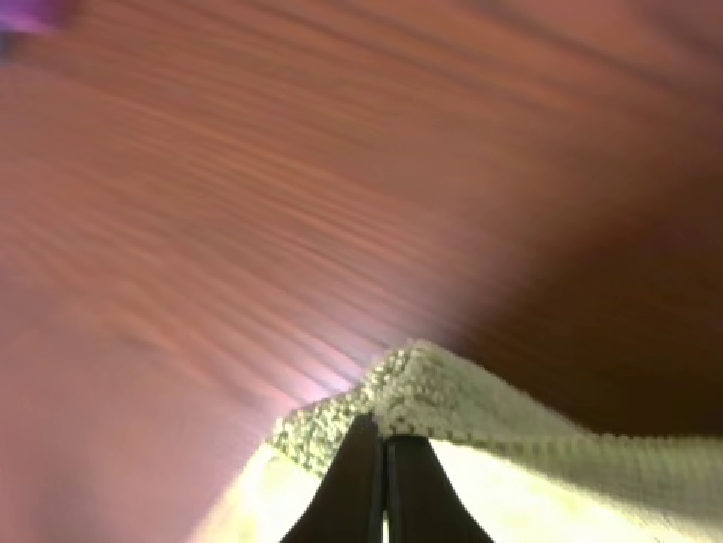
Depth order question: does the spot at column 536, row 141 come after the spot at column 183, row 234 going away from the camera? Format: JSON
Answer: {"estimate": false}
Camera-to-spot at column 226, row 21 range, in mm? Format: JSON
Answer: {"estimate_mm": 271}
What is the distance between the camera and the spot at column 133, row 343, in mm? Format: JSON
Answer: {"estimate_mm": 303}
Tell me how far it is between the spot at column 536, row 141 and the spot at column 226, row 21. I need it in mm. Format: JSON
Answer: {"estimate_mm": 183}
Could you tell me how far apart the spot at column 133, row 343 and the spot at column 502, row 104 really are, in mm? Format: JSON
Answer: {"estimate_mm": 250}
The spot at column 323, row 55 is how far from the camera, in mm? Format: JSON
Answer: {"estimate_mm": 248}
